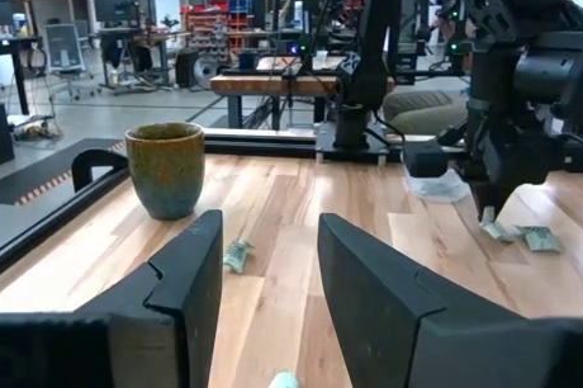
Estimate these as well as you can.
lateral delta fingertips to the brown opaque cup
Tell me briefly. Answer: About 0.102 m to the left, I think.
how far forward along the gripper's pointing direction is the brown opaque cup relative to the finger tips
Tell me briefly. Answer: 0.378 m more.
